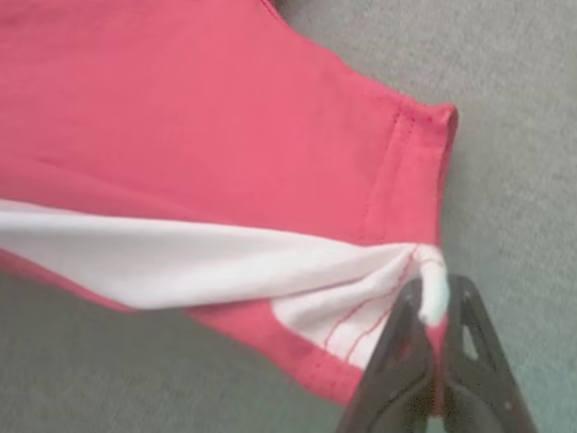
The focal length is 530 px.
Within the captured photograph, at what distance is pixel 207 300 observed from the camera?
13.7 cm

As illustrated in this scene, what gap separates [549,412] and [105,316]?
0.158 m

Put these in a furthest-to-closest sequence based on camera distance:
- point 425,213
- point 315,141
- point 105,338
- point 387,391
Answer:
point 105,338, point 315,141, point 425,213, point 387,391

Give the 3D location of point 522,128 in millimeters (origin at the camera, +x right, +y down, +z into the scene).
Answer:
(84, -33, 181)

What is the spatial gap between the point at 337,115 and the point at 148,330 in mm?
100

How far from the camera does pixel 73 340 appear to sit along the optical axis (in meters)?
0.211

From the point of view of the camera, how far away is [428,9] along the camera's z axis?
212mm

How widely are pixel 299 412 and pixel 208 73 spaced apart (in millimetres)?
123

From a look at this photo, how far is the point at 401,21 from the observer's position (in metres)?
0.213

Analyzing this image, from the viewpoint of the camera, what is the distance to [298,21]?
8.90 inches

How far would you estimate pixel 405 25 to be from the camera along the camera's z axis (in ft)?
0.693

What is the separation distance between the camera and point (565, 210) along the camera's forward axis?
6.50 inches

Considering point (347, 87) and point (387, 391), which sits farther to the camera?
point (347, 87)

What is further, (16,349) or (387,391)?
(16,349)

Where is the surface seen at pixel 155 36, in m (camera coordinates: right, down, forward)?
(-0.047, -0.067, 0.220)

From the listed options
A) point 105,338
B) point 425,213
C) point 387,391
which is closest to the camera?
point 387,391

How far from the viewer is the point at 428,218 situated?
6.13 inches

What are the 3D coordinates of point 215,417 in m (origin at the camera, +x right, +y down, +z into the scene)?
(-0.024, 0.068, 0.184)

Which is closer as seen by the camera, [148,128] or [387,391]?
[387,391]

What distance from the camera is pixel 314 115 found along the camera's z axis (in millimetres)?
187

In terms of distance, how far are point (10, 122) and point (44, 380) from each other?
91 millimetres

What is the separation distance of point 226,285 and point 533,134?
0.121 meters
